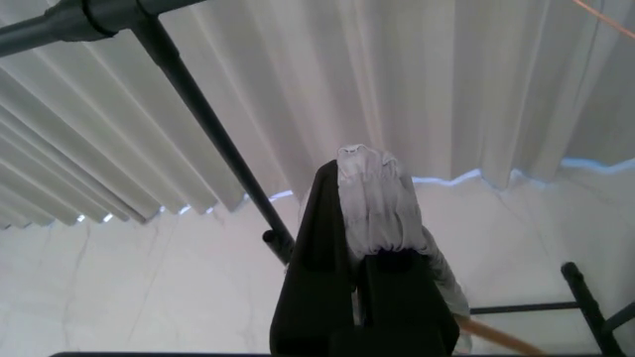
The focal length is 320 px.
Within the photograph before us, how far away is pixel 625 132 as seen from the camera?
3.602ft

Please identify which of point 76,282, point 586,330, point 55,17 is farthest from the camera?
point 76,282

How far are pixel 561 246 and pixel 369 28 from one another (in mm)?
989

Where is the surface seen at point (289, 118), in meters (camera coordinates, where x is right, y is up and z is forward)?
(-0.097, 0.231, 1.207)

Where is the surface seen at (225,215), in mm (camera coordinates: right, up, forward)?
(-440, -175, 1588)

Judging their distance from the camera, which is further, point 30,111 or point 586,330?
point 30,111

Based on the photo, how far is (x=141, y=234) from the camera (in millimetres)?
1653

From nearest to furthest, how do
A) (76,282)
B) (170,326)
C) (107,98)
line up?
(107,98) → (170,326) → (76,282)

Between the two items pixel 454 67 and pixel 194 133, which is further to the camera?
pixel 194 133

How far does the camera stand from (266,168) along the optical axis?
1.420m

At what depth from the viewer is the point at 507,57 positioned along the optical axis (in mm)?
936

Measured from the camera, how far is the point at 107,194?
1546 millimetres

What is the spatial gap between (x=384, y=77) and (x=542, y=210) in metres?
0.796

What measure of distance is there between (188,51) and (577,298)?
1427 millimetres

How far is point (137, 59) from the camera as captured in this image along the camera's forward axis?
1.028 meters

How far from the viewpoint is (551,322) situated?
986 mm

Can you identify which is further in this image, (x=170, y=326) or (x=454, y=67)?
(x=170, y=326)

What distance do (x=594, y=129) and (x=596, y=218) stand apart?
12.55 inches

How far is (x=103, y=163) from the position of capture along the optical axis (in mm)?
1394

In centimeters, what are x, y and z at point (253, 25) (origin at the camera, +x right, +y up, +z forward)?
(-18.1, 45.6, 94.3)

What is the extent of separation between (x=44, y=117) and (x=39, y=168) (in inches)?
15.22

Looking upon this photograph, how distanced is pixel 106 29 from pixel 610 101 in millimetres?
1346

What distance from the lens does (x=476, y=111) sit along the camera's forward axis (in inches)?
43.42
